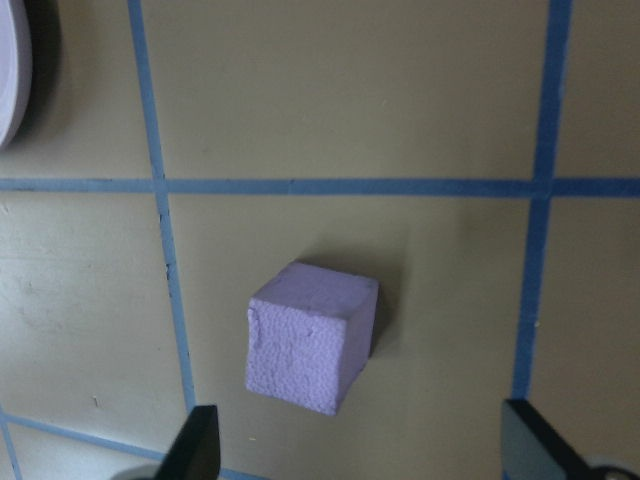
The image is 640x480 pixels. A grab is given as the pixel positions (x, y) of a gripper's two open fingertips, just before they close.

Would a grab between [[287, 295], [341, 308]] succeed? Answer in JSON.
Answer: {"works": false, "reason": "too_narrow"}

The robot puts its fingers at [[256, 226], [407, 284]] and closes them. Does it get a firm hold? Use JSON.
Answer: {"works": false, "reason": "misses"}

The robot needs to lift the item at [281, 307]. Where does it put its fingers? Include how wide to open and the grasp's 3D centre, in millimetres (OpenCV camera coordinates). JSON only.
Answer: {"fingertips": [[245, 307], [389, 333]], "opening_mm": 85, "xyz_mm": [-6, 45, 256]}

